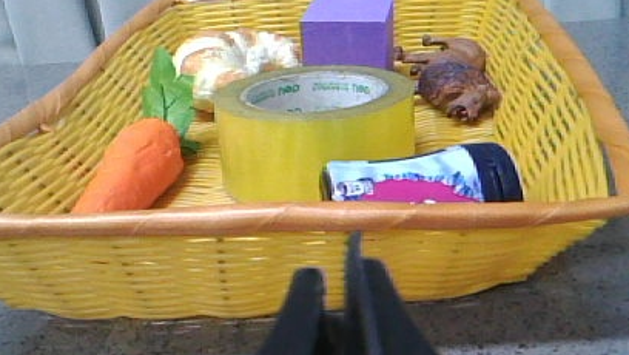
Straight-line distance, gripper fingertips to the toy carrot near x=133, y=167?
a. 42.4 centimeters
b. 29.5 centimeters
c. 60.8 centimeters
b
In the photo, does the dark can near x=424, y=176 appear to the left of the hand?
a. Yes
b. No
b
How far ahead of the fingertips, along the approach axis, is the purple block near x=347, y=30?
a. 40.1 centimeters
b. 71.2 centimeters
a
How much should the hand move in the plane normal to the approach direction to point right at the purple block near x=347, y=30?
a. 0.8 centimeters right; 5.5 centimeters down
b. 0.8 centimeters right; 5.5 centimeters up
a
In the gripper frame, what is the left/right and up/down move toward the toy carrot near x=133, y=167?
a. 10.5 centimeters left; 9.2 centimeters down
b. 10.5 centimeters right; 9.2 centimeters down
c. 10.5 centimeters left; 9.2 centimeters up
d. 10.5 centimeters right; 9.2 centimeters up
a
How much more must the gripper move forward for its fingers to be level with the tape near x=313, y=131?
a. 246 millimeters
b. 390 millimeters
a
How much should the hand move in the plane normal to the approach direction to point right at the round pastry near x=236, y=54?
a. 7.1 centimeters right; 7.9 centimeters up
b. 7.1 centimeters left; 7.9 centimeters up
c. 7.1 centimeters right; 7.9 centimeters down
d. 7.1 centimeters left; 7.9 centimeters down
d
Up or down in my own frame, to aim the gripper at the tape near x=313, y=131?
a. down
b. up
a
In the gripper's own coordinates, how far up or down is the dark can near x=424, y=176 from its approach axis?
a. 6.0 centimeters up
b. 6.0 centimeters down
b
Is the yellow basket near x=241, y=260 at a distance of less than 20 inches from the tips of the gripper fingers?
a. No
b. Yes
b
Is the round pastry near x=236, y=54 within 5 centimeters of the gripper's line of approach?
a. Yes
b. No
b
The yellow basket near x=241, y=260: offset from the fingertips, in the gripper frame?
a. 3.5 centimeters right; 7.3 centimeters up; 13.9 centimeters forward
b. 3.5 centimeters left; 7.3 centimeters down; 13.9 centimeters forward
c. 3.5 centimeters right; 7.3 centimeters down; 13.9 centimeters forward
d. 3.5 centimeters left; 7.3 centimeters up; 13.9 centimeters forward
b
